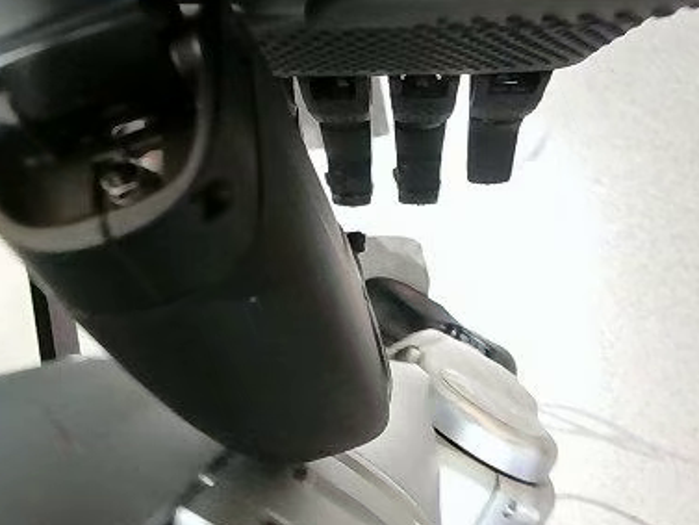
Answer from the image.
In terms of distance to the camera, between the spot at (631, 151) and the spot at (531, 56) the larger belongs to the spot at (631, 151).
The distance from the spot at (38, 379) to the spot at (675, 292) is 0.637 m.
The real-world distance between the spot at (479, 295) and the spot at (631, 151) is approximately 0.229 m.
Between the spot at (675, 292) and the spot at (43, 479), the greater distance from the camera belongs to the spot at (675, 292).
